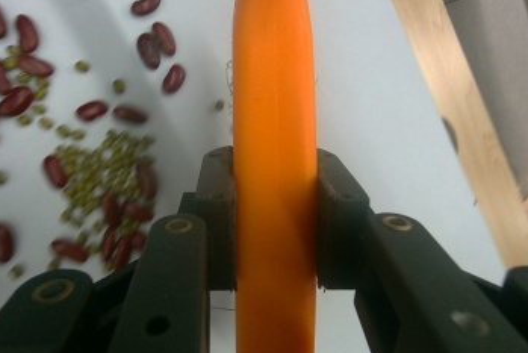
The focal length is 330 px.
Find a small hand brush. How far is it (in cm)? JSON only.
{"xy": [274, 149], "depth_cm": 7.6}
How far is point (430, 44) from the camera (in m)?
0.280
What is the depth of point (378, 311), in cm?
7.0
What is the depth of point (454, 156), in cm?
26.8
